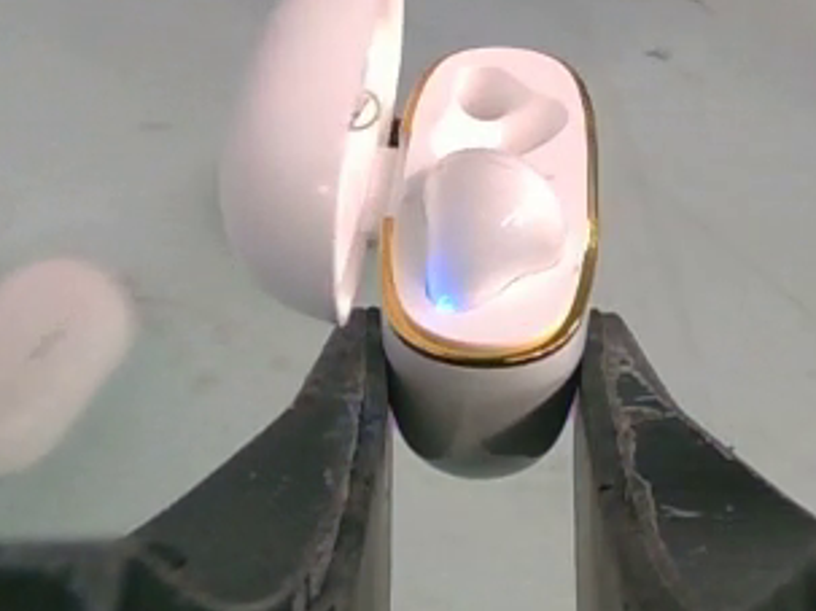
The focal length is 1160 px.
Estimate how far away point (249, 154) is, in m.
0.110
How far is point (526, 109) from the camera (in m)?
0.137
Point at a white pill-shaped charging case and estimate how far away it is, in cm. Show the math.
Position in the image: (451, 181)
Edges: (269, 16), (579, 353)
Size in pixels = √((579 - 269)² + (353 - 16)²) = 458 px
Physical size ≈ 4.7 cm
Distance from the camera = focal length × physical size / size in pixels = 1160 × 4.7 / 458 = 11.9 cm
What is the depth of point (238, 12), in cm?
43.6
